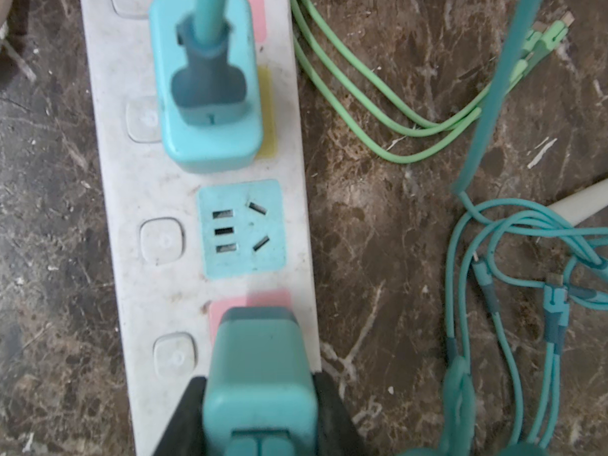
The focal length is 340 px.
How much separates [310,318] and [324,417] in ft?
0.21

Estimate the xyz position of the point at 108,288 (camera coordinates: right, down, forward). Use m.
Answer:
(-0.088, 0.026, 0.143)

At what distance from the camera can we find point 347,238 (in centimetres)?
18.1

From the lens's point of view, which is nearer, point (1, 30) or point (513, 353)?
point (1, 30)

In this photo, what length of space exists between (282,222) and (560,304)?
176 millimetres

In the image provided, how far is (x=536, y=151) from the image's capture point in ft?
0.71

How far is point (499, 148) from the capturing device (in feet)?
0.68

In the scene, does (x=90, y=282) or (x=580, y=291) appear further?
(x=580, y=291)

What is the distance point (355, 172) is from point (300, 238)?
57 mm

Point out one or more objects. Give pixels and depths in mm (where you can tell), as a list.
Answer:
- white power strip (124, 184): 115 mm
- pink socket (249, 299)

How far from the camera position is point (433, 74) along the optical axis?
0.616ft

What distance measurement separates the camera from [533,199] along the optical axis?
8.67 inches

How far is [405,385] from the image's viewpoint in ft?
0.67

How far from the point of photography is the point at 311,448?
0.08m

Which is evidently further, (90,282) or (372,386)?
(372,386)

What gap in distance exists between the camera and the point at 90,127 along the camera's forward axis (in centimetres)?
13.3

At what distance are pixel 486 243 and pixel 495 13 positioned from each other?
0.400 ft

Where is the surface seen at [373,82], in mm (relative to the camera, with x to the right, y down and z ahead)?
(35, -70, 173)
